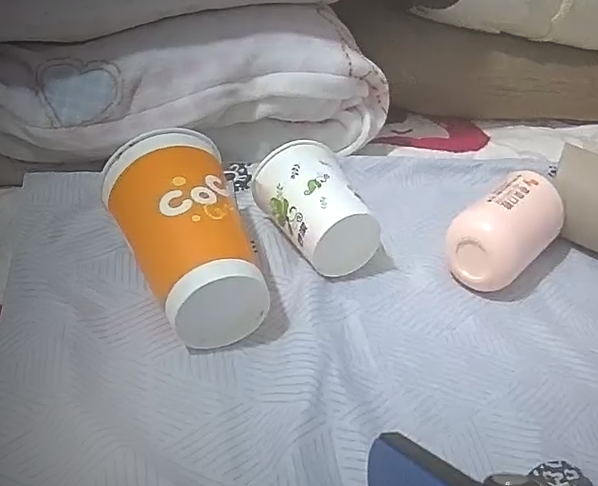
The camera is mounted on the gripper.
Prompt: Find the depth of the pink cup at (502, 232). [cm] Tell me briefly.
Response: Depth: 44.5 cm.

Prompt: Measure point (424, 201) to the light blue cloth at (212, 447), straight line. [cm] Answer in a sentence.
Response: I'd say 30.9 cm.

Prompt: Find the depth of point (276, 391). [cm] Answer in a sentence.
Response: Point (276, 391) sits about 36.7 cm away.

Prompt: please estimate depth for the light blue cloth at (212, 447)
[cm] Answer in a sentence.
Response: It's about 33.4 cm away.

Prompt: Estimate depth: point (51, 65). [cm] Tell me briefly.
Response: Depth: 51.3 cm.

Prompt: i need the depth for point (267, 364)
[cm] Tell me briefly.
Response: 38.4 cm or so.

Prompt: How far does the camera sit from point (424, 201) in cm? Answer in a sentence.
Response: Point (424, 201) sits about 56.4 cm away.

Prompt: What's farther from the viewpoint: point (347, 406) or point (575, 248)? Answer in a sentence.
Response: Point (575, 248) sits farther back.

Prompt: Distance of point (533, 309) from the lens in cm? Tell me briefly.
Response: 46.2 cm from the camera.

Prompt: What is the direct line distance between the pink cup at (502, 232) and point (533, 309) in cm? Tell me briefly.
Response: Best guess: 6.4 cm.

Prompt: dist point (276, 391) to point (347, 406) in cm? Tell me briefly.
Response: Just about 4.0 cm.

